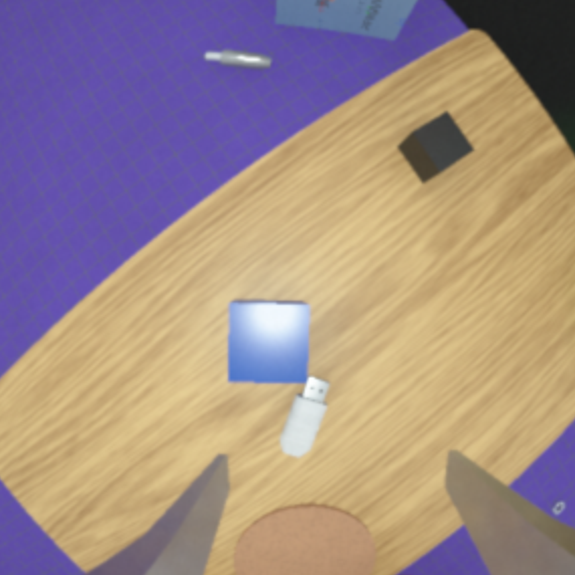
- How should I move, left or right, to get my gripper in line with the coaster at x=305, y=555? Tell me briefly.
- Left.
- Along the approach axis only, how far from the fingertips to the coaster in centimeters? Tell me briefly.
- 9.1 centimeters along the approach axis.
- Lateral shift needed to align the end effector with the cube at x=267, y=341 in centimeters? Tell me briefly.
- Best guess: 3.0 centimeters left.
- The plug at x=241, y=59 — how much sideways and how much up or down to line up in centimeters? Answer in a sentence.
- Slide 5.1 centimeters left and 19.6 centimeters up.
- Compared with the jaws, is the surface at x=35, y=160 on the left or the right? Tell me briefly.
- Should be left.
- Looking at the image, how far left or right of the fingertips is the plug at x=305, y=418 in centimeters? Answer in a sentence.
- That's 1.3 centimeters left.
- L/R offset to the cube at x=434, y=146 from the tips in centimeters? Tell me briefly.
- 5.7 centimeters right.
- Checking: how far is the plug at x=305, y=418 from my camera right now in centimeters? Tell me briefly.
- Roughly 21.6 centimeters from the viewpoint.
